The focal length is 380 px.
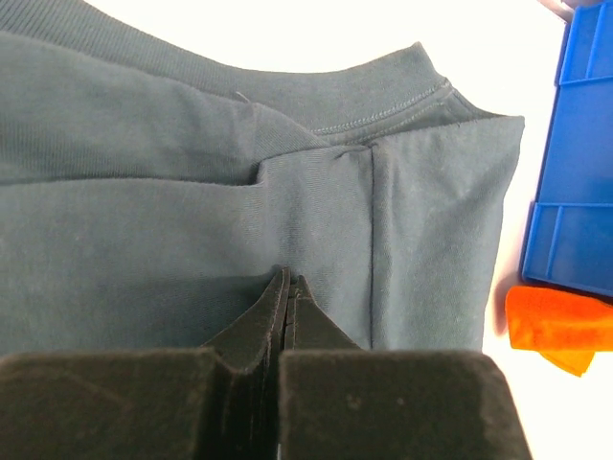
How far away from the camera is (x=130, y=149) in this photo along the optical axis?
0.113 metres

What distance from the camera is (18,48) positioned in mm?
93

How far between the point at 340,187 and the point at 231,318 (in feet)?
0.221

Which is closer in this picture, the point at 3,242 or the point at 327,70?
the point at 3,242

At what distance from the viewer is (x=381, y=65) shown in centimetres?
16.2

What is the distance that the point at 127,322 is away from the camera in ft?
0.397

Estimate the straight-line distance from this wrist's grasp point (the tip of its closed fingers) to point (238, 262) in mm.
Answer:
25

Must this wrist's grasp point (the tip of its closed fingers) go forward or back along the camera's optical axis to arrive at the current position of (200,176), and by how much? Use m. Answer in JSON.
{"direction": "back", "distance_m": 0.022}

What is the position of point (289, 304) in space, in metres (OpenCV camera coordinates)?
(-0.006, 0.020, 0.109)

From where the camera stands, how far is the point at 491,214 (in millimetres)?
185

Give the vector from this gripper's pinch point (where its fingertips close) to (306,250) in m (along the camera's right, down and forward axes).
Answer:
(0.005, -0.012, 0.000)

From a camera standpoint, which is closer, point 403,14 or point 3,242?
point 3,242

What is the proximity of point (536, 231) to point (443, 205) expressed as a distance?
0.370ft

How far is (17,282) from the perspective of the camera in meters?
0.102

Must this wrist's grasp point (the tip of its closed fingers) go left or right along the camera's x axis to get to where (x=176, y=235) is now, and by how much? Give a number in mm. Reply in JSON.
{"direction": "left", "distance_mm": 37}

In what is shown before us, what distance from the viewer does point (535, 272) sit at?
24.8cm

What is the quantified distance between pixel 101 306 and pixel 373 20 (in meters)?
0.150

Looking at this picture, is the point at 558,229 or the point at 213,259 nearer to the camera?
the point at 213,259

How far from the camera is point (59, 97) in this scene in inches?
3.91

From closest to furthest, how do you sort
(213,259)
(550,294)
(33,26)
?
(33,26), (213,259), (550,294)

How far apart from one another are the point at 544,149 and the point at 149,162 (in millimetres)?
249

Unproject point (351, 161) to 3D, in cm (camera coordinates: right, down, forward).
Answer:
(1.7, -3.0, 15.4)

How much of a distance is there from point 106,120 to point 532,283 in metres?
0.271

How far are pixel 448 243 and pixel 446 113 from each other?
63 millimetres

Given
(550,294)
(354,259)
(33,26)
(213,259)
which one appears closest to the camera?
(33,26)

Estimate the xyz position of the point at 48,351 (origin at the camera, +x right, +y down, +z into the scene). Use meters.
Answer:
(-0.077, 0.034, 0.109)

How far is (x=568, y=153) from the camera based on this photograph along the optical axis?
24.1cm
